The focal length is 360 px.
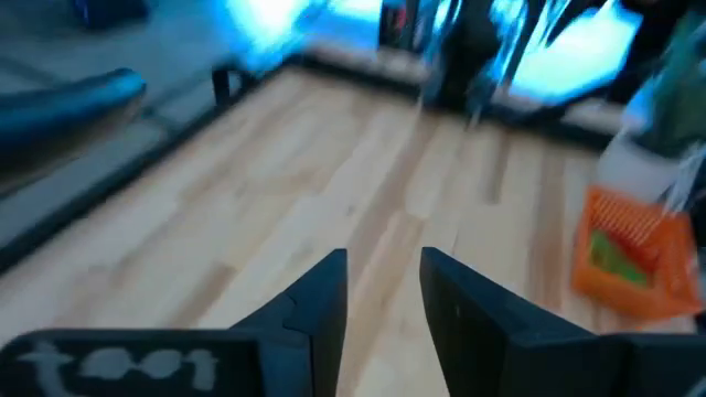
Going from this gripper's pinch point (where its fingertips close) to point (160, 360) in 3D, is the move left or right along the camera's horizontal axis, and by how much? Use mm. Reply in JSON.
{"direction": "left", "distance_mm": 29}

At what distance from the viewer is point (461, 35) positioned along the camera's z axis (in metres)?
0.59

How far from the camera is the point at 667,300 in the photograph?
36.1 centimetres

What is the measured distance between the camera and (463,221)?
0.49 metres

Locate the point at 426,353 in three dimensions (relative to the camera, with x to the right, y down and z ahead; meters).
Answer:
(0.072, 0.153, 0.361)

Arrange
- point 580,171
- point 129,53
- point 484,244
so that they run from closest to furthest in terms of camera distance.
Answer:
point 484,244 → point 580,171 → point 129,53

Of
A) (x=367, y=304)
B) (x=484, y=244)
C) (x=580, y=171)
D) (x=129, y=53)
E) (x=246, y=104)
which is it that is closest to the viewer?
(x=367, y=304)

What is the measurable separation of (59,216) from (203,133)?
0.23 m

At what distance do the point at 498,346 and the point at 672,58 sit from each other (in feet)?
2.02

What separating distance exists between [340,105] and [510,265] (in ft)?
1.38

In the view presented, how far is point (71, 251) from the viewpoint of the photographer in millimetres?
414

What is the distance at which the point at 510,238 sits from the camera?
0.48 m

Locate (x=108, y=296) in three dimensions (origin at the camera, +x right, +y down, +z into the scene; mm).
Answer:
(-265, 101, 380)

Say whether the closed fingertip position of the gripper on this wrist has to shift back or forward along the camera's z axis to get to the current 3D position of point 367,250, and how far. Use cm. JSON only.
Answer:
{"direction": "forward", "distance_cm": 33.8}

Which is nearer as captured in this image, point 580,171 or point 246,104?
point 580,171

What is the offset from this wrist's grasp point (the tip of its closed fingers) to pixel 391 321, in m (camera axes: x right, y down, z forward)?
(0.028, 0.109, 0.274)

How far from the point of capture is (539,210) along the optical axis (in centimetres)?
51.8

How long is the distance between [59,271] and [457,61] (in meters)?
0.65

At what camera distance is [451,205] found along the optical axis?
513 millimetres

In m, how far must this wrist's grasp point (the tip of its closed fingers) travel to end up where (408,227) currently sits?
0.37

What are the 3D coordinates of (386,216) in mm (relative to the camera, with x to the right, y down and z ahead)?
(43, 19, 489)

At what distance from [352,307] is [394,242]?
108 millimetres

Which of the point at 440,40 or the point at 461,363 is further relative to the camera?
the point at 440,40

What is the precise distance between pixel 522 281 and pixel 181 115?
208.5 cm

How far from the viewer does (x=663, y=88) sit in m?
0.48

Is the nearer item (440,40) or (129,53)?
(440,40)

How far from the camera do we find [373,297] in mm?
402
